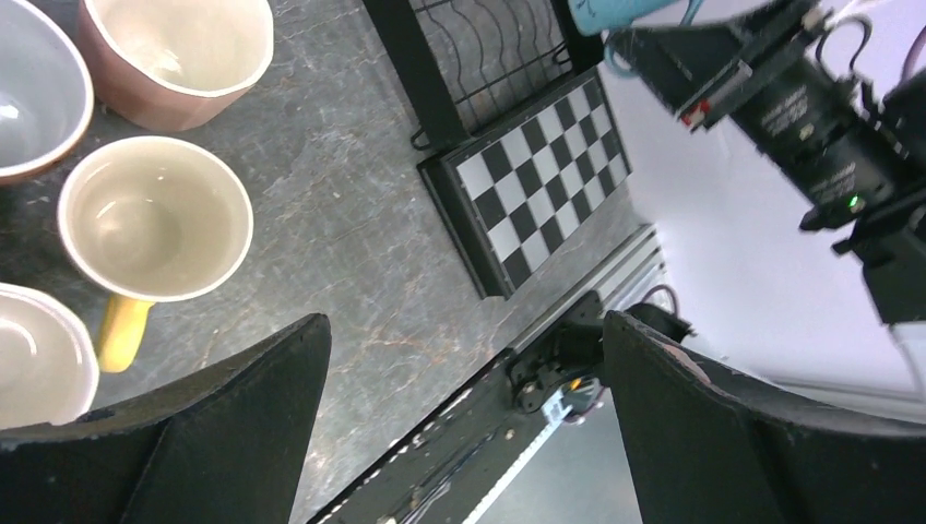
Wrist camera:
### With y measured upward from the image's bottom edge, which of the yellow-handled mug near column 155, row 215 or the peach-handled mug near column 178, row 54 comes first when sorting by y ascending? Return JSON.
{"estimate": "the yellow-handled mug"}

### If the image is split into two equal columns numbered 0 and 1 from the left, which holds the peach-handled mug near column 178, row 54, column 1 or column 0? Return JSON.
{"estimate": "column 0"}

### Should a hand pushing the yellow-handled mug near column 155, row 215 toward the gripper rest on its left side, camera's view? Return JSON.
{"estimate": "yes"}

